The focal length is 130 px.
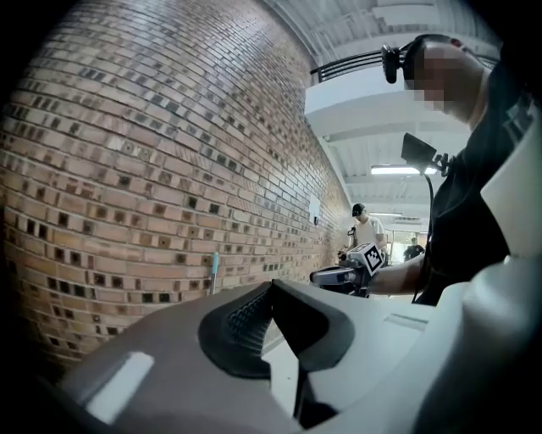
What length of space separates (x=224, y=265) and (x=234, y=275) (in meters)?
0.09

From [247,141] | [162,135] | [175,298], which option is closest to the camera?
[162,135]

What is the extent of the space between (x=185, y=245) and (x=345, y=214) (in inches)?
133.83

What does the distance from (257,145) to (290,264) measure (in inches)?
38.03

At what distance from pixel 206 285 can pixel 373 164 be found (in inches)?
132.76

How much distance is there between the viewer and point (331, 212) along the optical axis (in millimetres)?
1977

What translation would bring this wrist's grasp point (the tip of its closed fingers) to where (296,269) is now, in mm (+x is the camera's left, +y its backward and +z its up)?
(-250, -1074, -464)

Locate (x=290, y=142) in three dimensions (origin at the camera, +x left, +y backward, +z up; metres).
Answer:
(-0.179, -1.022, 0.645)

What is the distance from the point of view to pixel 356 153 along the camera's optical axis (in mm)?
2082

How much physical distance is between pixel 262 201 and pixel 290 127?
2.557 feet

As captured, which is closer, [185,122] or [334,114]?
[185,122]

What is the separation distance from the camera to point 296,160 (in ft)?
3.60

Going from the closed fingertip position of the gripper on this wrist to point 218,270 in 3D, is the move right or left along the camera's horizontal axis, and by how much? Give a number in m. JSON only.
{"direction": "left", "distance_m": 0.269}

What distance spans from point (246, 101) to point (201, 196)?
26.68 inches

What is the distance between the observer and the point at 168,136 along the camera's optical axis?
0.38m

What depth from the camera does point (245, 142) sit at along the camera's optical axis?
670 millimetres

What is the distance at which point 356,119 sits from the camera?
3.512ft

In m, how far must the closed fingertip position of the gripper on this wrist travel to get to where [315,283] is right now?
0.21

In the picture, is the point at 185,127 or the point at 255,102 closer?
the point at 185,127

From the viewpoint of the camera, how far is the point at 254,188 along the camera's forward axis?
74.2 centimetres

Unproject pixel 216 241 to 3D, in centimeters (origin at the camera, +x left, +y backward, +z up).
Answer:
(25.8, -57.6, -11.8)

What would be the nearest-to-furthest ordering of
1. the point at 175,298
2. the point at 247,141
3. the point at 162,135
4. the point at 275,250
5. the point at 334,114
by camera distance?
1. the point at 162,135
2. the point at 175,298
3. the point at 247,141
4. the point at 275,250
5. the point at 334,114

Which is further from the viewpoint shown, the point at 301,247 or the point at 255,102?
the point at 301,247

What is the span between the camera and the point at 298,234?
1163 millimetres

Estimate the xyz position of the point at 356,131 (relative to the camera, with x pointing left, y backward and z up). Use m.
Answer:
(-1.319, -1.518, 1.293)

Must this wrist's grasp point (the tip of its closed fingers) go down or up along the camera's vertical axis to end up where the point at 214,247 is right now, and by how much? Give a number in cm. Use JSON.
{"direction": "down", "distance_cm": 9.7}

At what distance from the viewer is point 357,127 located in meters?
1.17
